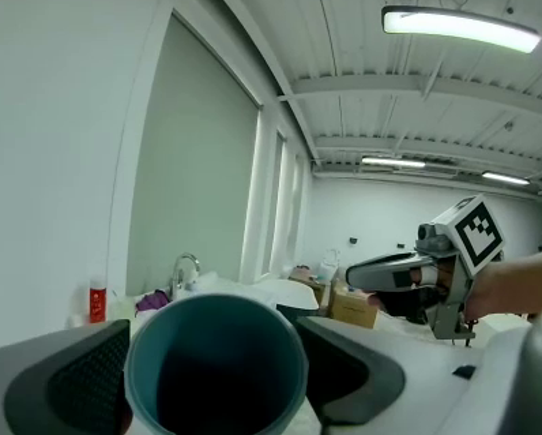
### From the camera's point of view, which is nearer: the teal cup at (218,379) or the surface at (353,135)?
the teal cup at (218,379)

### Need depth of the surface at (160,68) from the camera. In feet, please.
3 ft

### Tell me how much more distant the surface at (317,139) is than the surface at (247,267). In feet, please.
6 ft

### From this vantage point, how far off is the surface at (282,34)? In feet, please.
5 ft

